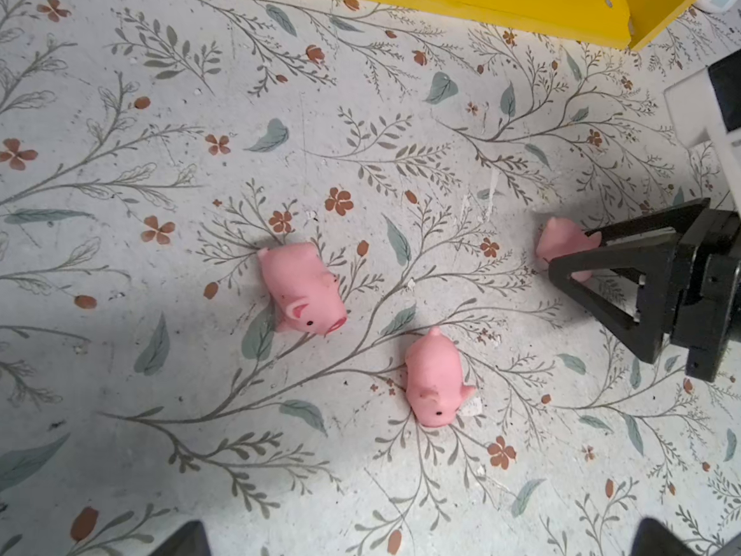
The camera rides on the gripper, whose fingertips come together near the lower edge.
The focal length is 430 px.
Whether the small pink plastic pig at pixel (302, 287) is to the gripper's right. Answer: nope
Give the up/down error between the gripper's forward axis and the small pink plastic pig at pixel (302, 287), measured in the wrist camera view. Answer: 3 millimeters up.
